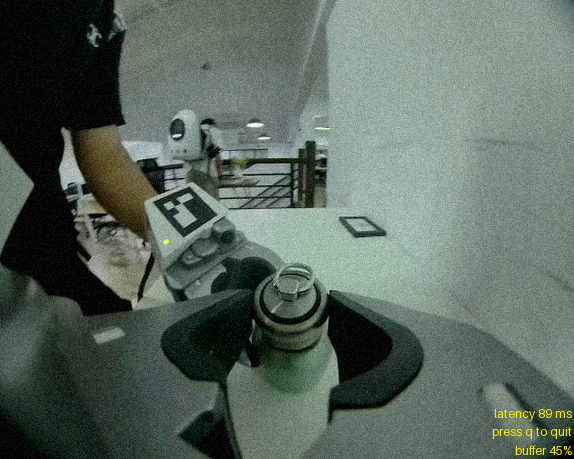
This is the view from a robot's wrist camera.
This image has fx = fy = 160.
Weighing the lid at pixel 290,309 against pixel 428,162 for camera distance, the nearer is the lid at pixel 290,309.
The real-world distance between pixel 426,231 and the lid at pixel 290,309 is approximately 0.38m.
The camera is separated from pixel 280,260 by 0.20m.
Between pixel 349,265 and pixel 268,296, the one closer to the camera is pixel 268,296.
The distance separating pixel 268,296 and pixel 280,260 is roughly 0.10m.
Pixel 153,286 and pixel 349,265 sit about 0.43m from each other.
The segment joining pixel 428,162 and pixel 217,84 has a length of 4.42m.
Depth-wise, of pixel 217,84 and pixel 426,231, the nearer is pixel 426,231.
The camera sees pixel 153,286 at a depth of 0.27m.
